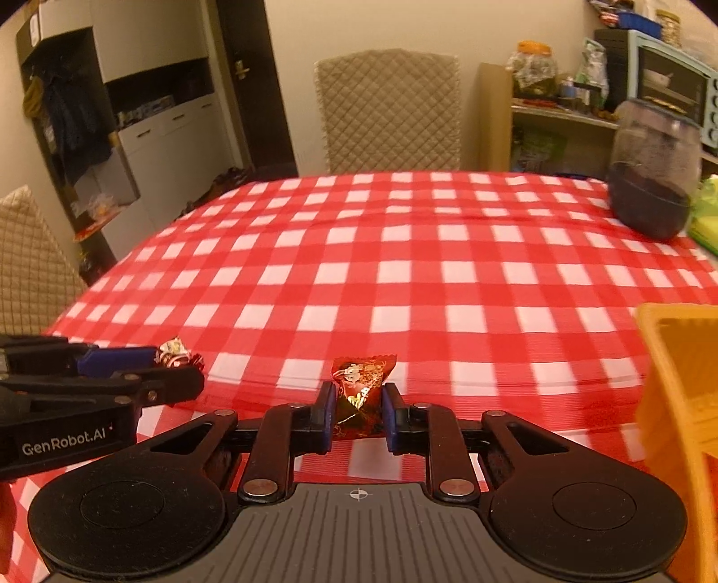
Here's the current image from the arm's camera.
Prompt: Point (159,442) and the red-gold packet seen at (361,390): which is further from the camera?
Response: red-gold packet seen at (361,390)

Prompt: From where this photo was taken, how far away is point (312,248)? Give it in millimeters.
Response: 323

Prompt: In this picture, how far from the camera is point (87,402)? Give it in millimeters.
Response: 82

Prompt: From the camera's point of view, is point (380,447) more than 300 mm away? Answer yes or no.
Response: no

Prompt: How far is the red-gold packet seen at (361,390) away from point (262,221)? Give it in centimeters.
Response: 31.2

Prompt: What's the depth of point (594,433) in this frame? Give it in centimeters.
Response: 15.0

